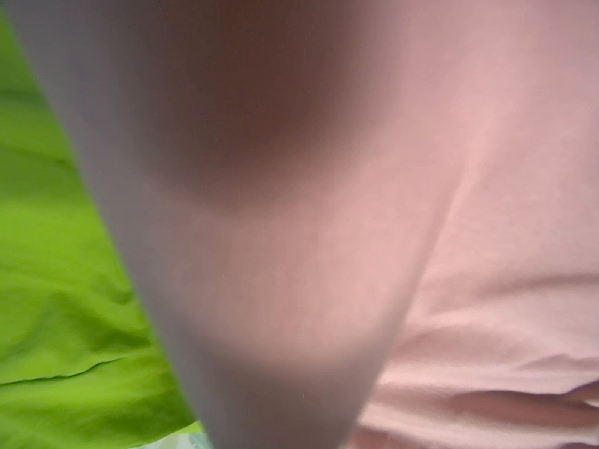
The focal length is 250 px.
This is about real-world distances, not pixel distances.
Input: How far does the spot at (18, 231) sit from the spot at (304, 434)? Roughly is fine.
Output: Roughly 8 in in a straight line.
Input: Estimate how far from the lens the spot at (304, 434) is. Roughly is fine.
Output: It's 7 in away.
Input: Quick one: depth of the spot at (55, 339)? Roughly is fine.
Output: I'd estimate 5 in.
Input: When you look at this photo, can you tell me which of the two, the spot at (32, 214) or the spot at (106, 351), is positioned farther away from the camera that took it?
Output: The spot at (106, 351) sits farther back.
